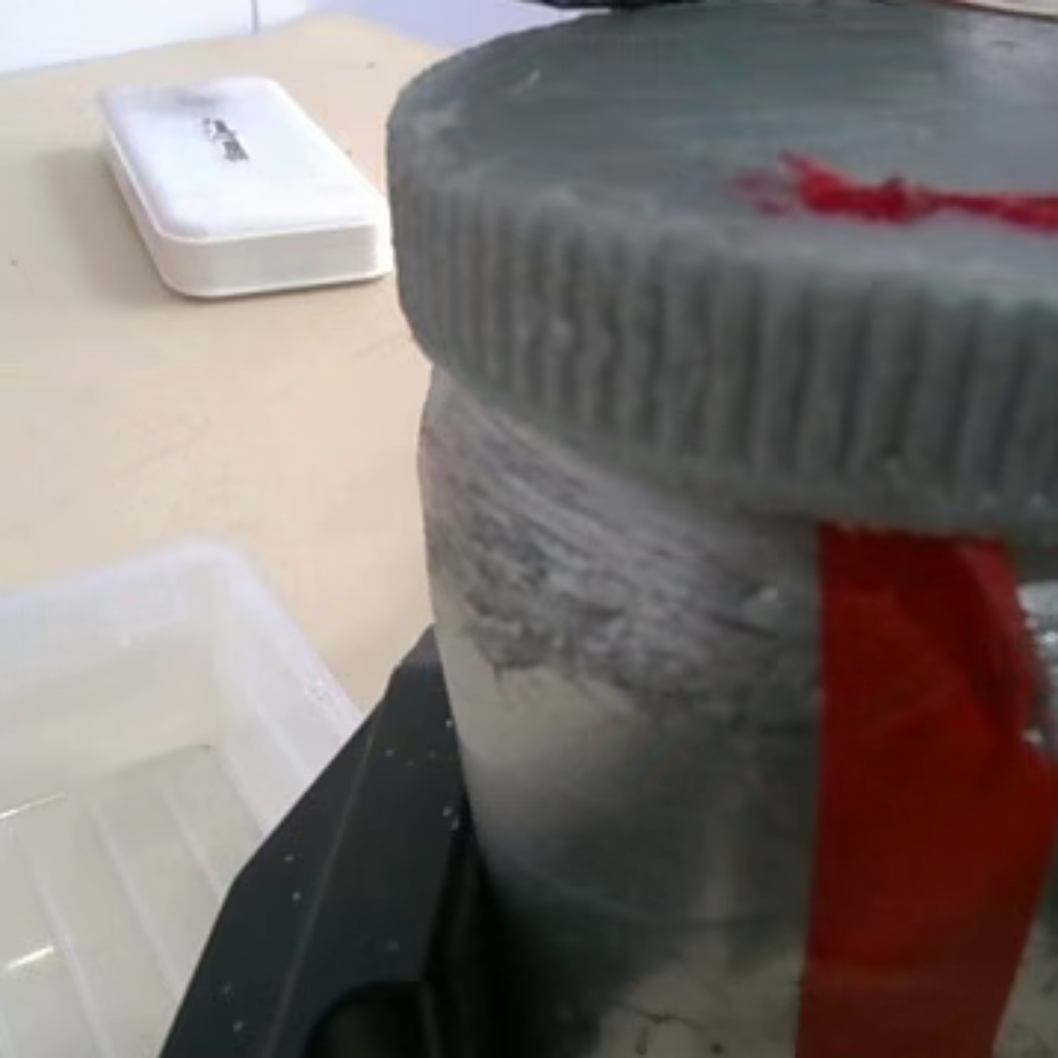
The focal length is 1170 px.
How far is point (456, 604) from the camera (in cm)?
5.9
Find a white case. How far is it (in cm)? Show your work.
Position in the image: (246, 199)
Edges: (124, 197), (356, 171)
Span in pixels = √((356 - 124)² + (197 - 171)²) = 233 px
True span ≈ 8.4 cm
Depth = focal length × true span / span in pixels = 1170 × 8.4 / 233 = 42.2 cm
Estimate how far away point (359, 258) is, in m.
0.44
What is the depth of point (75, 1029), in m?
0.20
